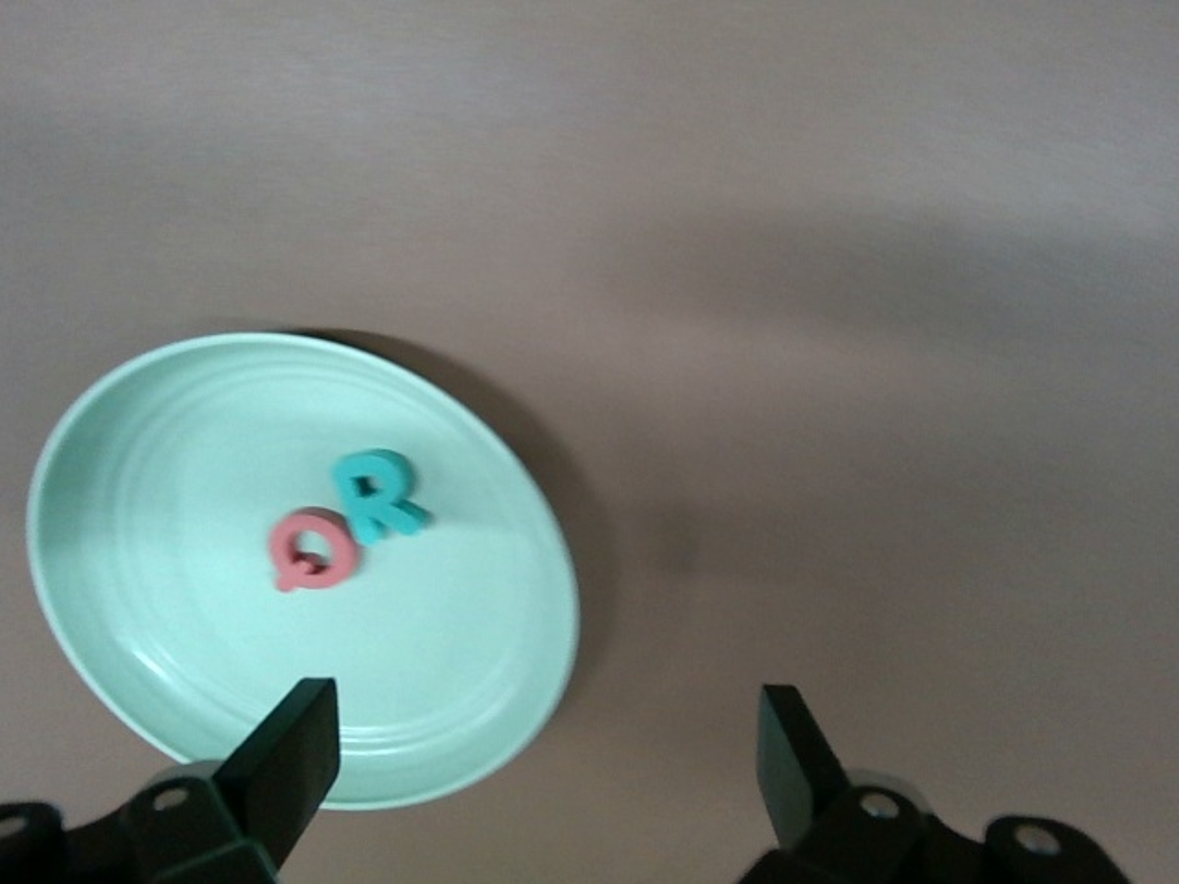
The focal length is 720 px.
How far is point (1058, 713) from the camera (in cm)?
29.3
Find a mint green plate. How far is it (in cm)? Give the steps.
Location: (111, 610)
Edge pixels: (34, 478), (576, 656)
Size in the image = √((576 − 34)² + (656 − 478)²) = 570 px
Actual size ≈ 19.9 cm
Depth = focal length × actual size / size in the image = 720 × 19.9 / 570 = 25.1 cm
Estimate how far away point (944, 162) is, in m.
0.221
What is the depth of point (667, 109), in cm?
21.9
